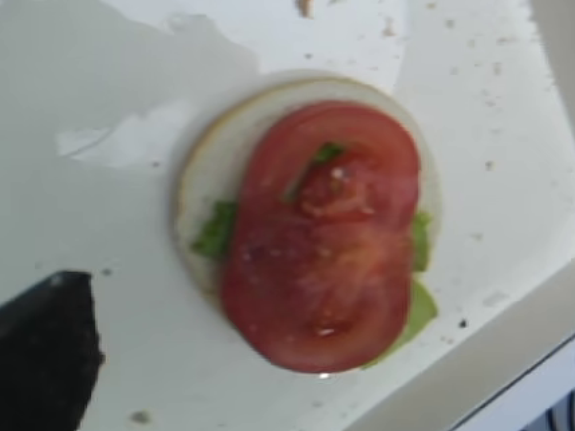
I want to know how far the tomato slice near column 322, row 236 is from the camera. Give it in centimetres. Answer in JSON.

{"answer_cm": 20.5}

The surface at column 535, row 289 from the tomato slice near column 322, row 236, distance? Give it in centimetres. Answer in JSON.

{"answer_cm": 12.8}

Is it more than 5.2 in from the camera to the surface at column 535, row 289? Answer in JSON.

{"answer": true}

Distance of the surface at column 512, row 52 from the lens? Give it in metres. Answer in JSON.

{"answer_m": 0.239}

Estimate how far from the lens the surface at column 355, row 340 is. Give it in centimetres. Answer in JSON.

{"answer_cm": 21.9}

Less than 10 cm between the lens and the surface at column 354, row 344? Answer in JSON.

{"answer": false}

